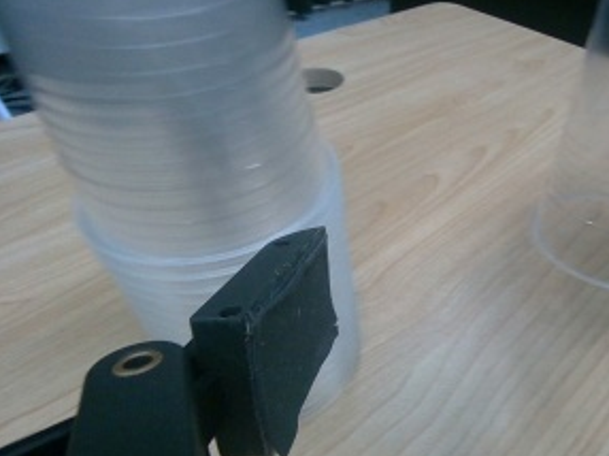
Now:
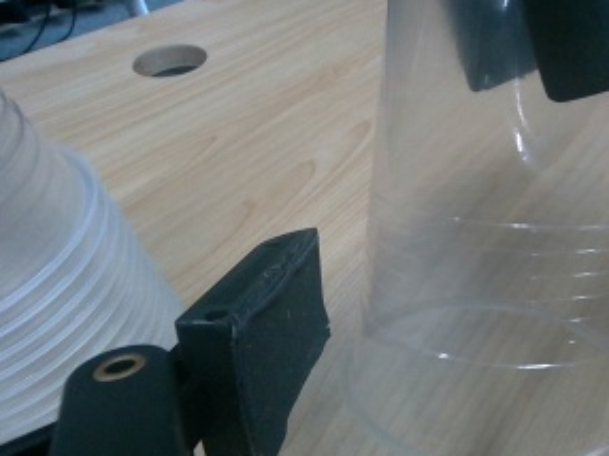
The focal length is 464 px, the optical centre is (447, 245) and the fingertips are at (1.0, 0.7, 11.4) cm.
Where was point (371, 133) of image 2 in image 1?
[487, 156]
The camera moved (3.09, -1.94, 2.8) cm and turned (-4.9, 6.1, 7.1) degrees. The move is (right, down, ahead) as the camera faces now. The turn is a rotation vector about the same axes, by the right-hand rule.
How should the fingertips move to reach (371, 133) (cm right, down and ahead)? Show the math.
Match in image 1: (487, 156)
Lens distortion: small
With the camera's turn undone = (487, 156) rotated by (4.9, -6.1, -7.1) degrees = (424, 113)
Shift in x = 424 - 371 = 53 px
Pixels from centre = 424 - 447 = -23 px
Depth = (focal length * move right - pixels from centre * move ahead) / shift = (464 * 3.09 - (-23) * 2.8) / 53 = (1433.76 - (-64.4)) / 53 = 1498.16 / 53 = 28.3 cm
Right of the camera = (x - centre x) * depth / focal length = (371 - 447) * 28.3 / 464 = -4.6 cm
Down from the camera = (y - centre y) * depth / focal length = (133 - 245) * 28.3 / 464 = -6.8 cm
From the fingertips = (right, down, depth) - fingertips = (-4.6, -6.8, 28.3) - (1.0, 0.7, 11.4) = (-5.6, -7.5, 16.9) cm
Between the fingers? no
